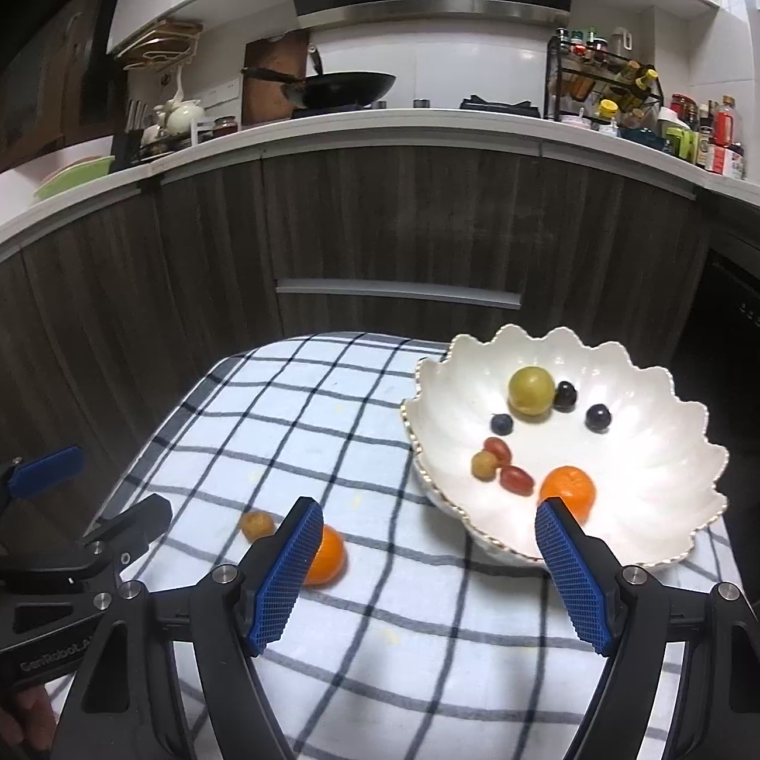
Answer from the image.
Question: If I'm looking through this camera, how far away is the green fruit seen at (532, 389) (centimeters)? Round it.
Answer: I'd say 33 cm.

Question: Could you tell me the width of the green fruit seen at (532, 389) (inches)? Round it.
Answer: My estimate is 2 in.

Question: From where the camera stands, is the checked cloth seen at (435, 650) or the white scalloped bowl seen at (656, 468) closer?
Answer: The checked cloth is closer.

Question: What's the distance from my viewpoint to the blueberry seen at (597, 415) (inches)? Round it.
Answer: Around 13 in.

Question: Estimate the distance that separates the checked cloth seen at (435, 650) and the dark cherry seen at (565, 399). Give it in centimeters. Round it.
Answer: About 27 cm.

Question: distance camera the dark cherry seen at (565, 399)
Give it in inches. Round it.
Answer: About 14 in.

